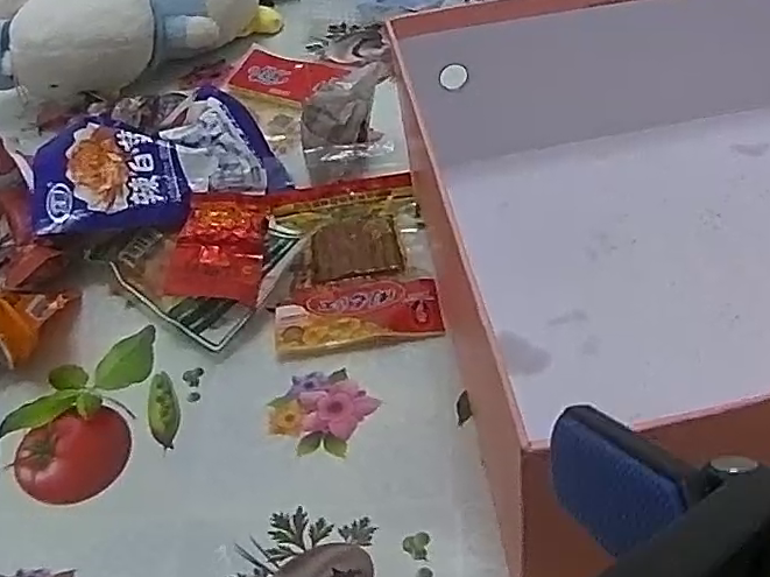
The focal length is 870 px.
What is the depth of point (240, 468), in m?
0.428
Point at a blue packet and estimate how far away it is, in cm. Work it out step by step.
Location: (101, 174)
Edges: (32, 178), (182, 170)
Apparent size = √((182 - 32)² + (178 - 170)²) = 150 px
Actual size ≈ 10.5 cm
Distance from the camera = focal length · actual size / apparent size = 870 · 10.5 / 150 = 60.9 cm
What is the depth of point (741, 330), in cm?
42.2
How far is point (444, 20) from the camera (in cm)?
53.4
